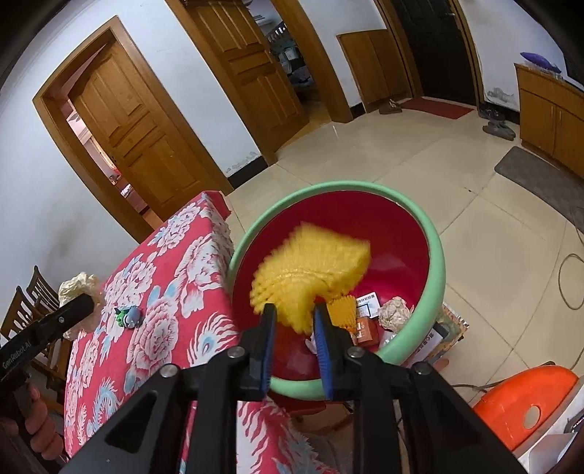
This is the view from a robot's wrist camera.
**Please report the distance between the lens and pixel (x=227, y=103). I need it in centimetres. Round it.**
It's roughly 138 cm from the lens.

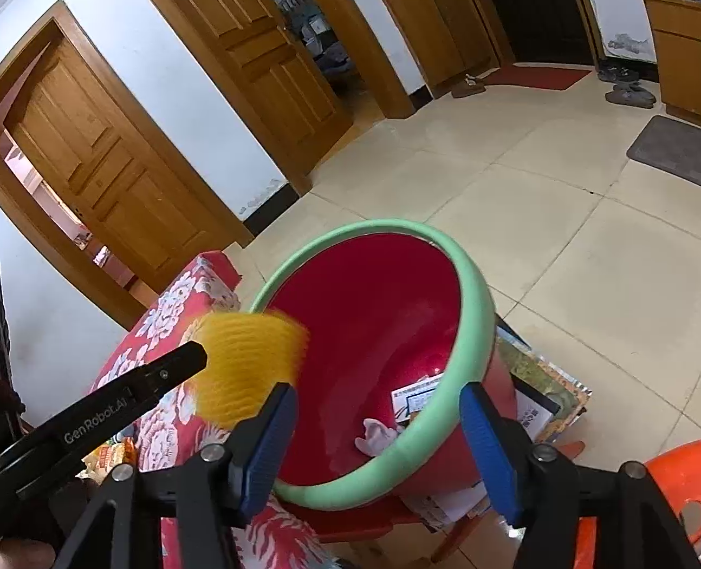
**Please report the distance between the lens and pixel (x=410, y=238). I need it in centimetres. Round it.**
It's roughly 28 cm from the lens.

